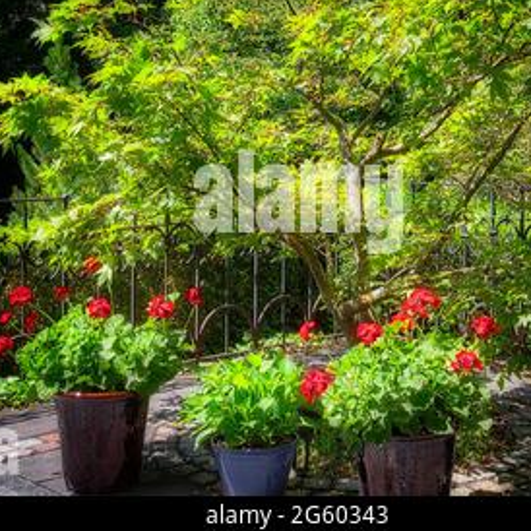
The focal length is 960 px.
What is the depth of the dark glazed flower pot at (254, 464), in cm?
450.4
